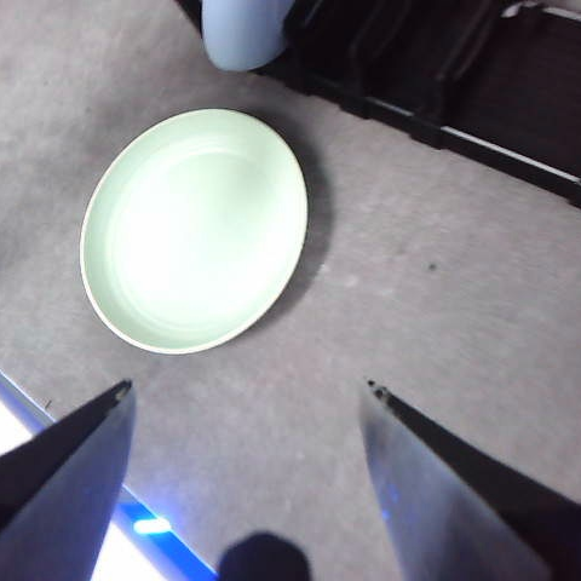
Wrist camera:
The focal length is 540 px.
The distance between the lens and the whole green plate seen at [195, 231] is 44.8 centimeters.
distance from the blue plate seen at [241, 34] to the rack seen at [465, 73] is roughly 15.6 centimeters
For the whole green plate seen at [195, 231], the width is 19.9 centimeters.
The distance from the camera to the blue plate seen at [241, 34] comes out to 38.1 centimeters.
